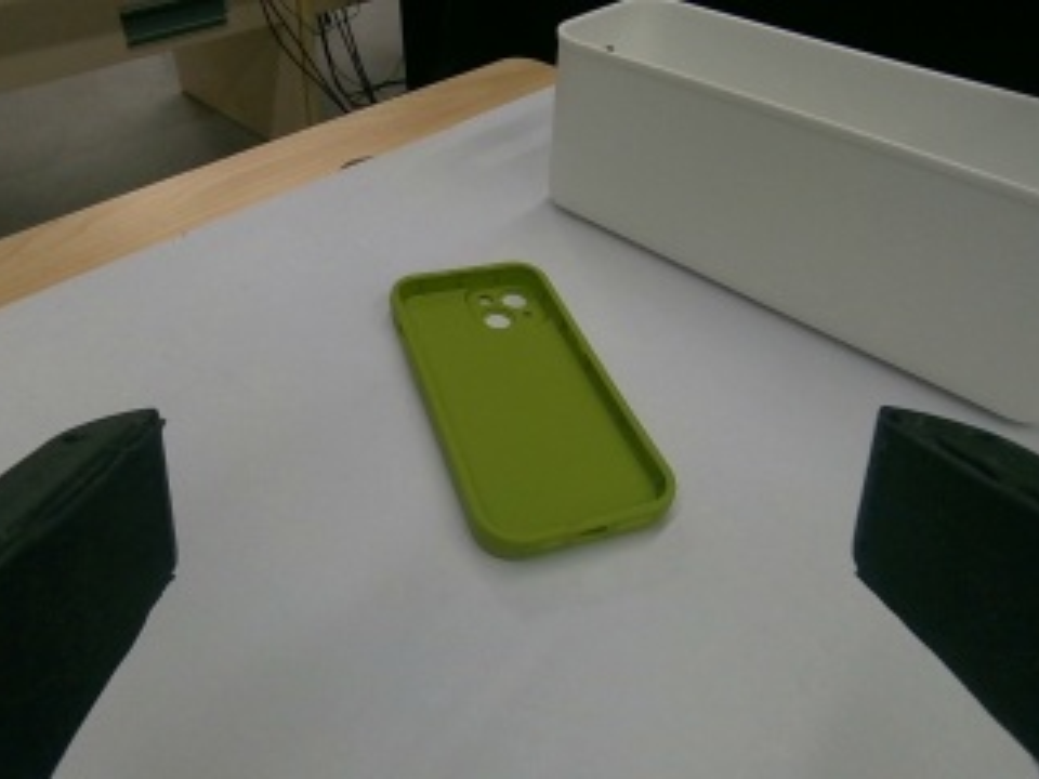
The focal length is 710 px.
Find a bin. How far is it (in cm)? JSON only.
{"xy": [858, 196], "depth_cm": 28.4}
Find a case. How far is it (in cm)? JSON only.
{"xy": [530, 404], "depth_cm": 29.1}
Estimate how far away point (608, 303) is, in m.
0.345
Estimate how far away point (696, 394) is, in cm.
30.2
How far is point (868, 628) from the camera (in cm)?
22.6
